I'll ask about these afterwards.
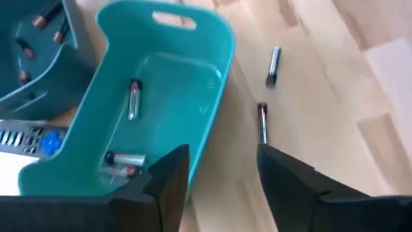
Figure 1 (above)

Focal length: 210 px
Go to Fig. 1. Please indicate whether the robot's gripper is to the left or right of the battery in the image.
right
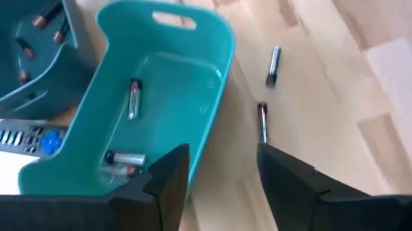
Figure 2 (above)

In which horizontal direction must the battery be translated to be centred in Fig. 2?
right
